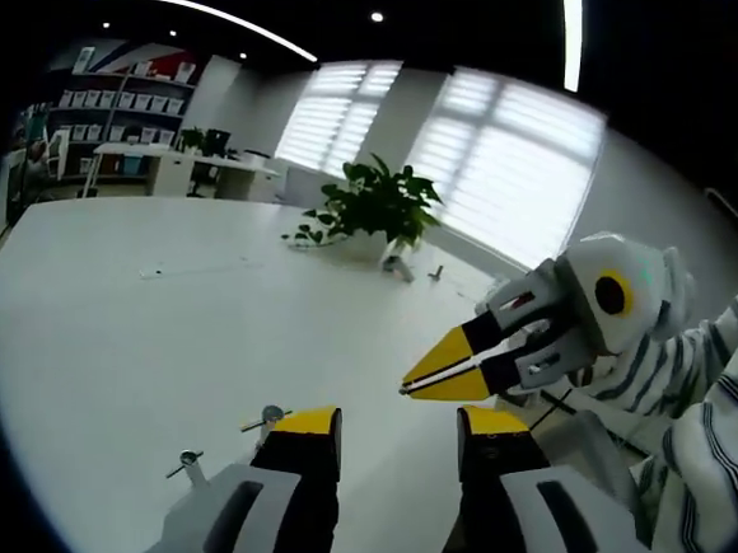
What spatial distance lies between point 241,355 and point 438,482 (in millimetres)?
292

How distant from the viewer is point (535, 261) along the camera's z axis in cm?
207.4

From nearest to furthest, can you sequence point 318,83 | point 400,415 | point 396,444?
point 396,444 → point 400,415 → point 318,83

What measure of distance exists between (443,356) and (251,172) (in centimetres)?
336.1

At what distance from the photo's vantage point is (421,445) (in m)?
0.28

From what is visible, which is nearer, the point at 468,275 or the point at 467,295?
the point at 467,295

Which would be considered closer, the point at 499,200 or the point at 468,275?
the point at 468,275

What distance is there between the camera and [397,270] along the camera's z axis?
0.91m

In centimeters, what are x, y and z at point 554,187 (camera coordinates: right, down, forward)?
(164.4, -84.4, 193.4)

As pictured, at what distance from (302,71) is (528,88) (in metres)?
3.70

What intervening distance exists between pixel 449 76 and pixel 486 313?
321.4 centimetres

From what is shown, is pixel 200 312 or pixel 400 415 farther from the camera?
pixel 200 312

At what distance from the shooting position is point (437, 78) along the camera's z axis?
7.752 ft

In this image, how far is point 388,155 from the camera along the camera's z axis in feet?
8.92

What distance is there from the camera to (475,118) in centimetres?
225.6

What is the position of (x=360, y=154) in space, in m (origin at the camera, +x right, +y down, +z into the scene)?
(-0.119, -1.415, 2.913)

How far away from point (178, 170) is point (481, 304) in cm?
297.3

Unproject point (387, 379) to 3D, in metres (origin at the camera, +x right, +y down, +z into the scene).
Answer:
(0.026, 0.157, 0.391)

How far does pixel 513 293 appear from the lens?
6.05 inches

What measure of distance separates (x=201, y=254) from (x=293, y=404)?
0.42 m

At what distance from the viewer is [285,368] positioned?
0.34 metres

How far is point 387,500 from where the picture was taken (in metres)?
0.20

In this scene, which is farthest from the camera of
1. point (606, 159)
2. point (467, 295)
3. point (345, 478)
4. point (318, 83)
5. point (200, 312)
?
point (318, 83)
